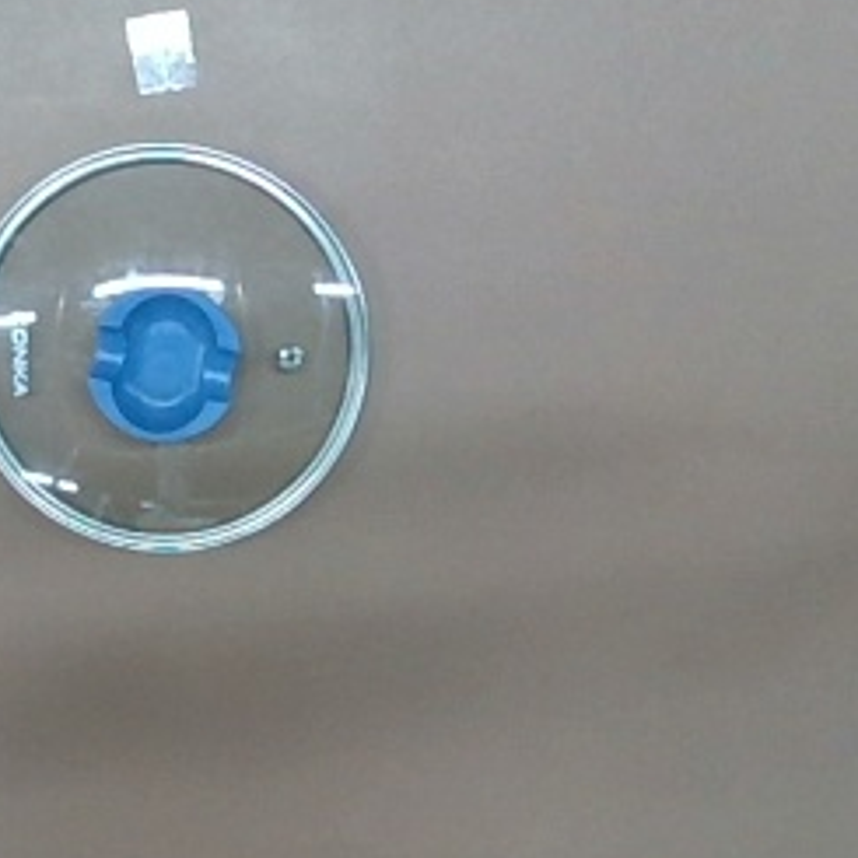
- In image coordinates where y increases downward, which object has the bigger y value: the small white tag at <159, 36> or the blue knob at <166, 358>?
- The blue knob
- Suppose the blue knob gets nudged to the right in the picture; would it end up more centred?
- Yes
